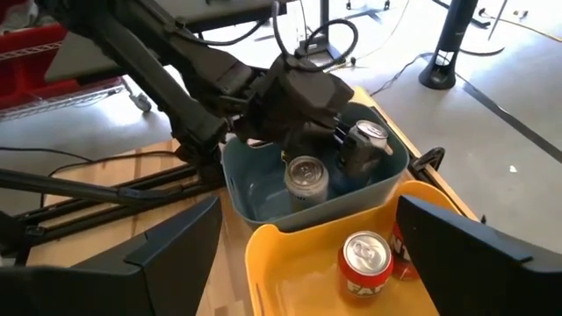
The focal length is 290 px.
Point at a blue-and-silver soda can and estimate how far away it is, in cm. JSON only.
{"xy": [360, 154], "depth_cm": 36.3}
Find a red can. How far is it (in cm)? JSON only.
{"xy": [405, 272], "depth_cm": 39.8}
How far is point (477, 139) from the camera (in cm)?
168.0
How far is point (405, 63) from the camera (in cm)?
224.4
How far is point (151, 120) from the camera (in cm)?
194.6
